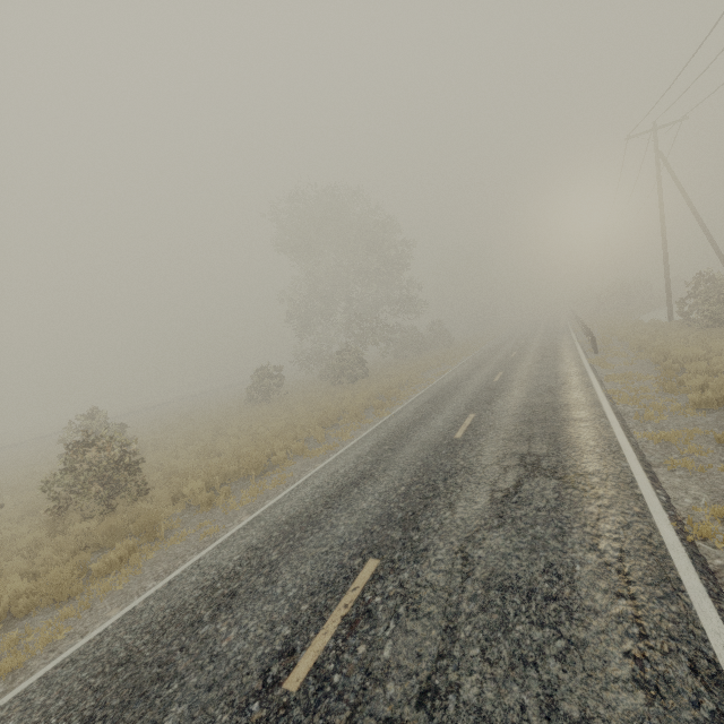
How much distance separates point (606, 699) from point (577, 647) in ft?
1.55

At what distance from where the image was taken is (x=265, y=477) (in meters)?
10.9

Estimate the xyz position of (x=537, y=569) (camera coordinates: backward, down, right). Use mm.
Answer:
(-4445, 2549, 2160)

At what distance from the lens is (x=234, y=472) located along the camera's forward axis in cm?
1173

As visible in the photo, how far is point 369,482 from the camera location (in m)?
8.12

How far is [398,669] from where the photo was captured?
350 cm

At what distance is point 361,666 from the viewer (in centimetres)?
361

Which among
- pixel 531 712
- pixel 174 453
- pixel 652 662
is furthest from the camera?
pixel 174 453

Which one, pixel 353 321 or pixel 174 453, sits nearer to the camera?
pixel 174 453

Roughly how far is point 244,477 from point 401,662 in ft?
28.7

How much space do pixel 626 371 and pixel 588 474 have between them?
9.86m

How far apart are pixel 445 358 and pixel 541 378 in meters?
15.3

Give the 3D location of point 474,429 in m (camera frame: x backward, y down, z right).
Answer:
(-10.16, 1.89, 3.16)

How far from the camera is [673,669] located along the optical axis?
306cm

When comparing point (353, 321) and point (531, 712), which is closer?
point (531, 712)

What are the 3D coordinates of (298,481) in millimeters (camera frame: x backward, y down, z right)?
(-9570, 3155, -1690)

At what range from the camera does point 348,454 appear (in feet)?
35.2

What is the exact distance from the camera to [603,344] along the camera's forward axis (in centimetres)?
2075

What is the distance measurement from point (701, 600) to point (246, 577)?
223 inches

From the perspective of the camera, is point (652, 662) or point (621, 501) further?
point (621, 501)

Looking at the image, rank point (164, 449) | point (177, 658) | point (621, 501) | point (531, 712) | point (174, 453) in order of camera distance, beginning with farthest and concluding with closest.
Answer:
point (164, 449) → point (174, 453) → point (621, 501) → point (177, 658) → point (531, 712)

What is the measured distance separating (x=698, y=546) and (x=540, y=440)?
397 cm

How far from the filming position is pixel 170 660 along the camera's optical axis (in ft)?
14.0
